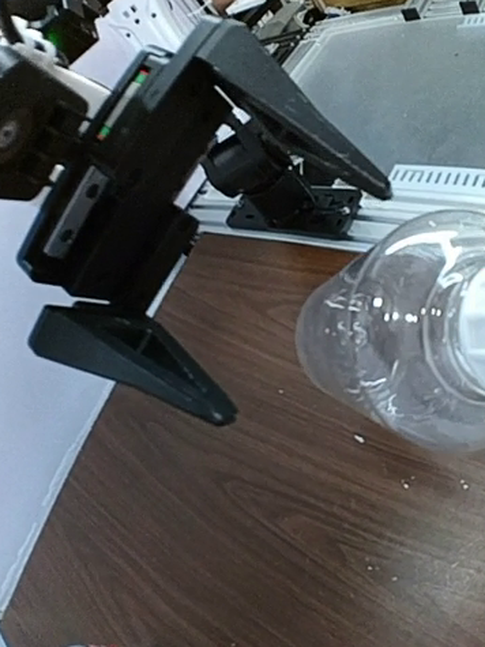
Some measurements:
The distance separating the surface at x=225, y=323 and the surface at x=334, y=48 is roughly 579 millimetres.
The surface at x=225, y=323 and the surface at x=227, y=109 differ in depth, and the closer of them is the surface at x=227, y=109.
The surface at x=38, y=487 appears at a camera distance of 630 millimetres.
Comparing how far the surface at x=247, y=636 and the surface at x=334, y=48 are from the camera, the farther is the surface at x=334, y=48.
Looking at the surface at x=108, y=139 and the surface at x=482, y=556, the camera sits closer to the surface at x=108, y=139.
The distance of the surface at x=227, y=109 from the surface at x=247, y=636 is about 402 millimetres.
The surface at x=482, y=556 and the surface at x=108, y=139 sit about 344 millimetres from each other.
